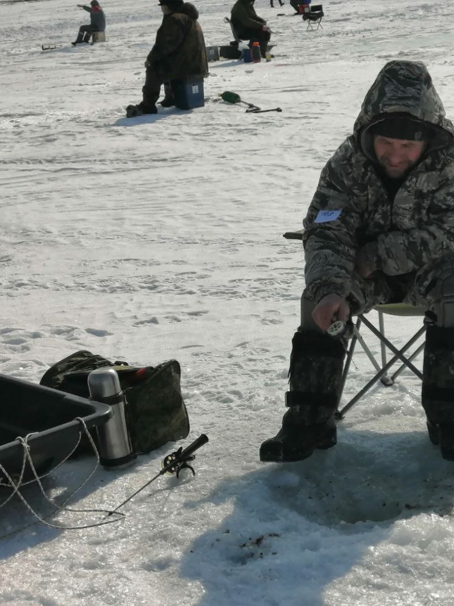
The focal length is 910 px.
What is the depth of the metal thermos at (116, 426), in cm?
301.0
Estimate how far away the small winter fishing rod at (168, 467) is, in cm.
300.0
